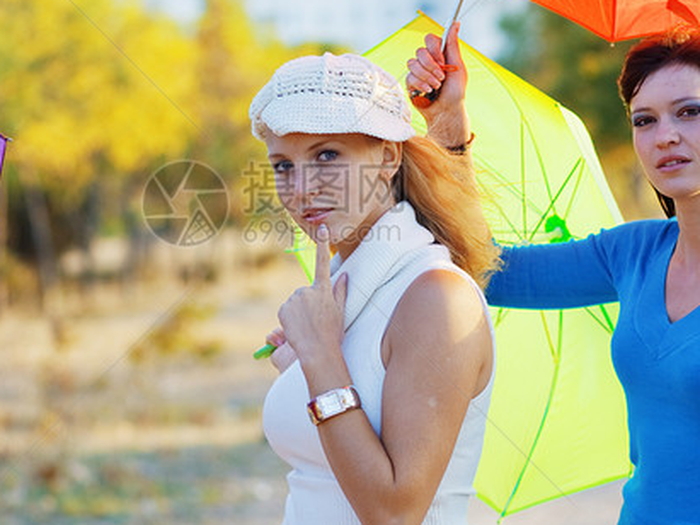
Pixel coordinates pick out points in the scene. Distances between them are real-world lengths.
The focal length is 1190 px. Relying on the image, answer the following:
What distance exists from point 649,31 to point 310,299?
1.37m

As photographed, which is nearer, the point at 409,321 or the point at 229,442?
the point at 409,321

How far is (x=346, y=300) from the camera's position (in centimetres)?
247

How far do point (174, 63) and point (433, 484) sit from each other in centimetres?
2719

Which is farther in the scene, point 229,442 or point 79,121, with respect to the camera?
point 79,121

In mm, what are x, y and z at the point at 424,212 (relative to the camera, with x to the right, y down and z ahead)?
(166, -113, 2672)

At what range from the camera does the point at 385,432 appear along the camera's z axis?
7.53ft

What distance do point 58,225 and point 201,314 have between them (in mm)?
20952

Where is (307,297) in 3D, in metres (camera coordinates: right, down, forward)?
(-0.09, 0.07, 2.41)

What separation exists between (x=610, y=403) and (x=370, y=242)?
1.36 m

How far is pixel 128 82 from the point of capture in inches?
958

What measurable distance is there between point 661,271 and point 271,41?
1617 inches

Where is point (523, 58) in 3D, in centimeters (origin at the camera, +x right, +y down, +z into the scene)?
(591, -696, 4080)

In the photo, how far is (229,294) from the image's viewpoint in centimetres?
3053

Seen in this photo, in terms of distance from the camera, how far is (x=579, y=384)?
3530mm

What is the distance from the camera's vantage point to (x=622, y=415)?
3.58 m

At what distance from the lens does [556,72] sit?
1019 inches

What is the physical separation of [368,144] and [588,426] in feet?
4.51

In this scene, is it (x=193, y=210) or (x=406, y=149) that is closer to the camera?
(x=406, y=149)

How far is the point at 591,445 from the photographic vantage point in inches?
139

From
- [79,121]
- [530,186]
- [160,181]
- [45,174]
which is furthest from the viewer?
[45,174]

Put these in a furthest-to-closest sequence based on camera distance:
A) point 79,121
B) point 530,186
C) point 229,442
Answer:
point 79,121 → point 229,442 → point 530,186

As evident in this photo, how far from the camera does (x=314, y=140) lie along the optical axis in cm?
253
